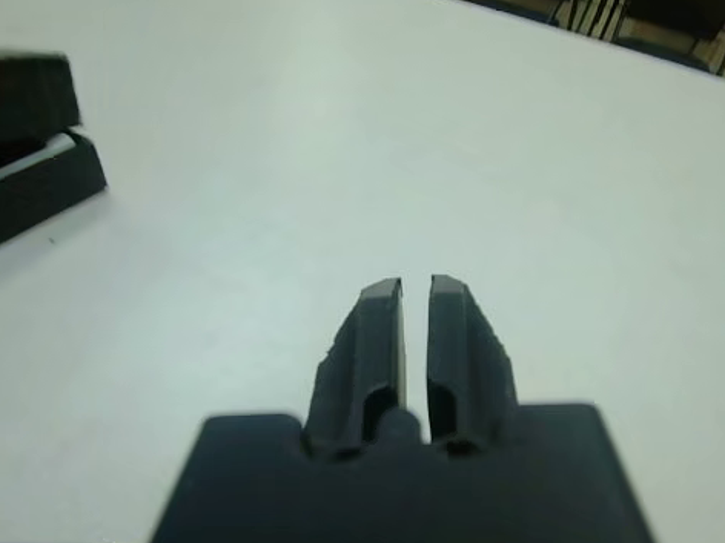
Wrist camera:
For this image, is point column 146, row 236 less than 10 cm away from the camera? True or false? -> False.
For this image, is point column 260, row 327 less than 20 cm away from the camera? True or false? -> True.
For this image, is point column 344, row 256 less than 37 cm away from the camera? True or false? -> True.
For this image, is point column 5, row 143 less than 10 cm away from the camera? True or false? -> False.
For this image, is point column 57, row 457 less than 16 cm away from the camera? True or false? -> True.
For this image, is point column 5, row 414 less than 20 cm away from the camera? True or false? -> True.
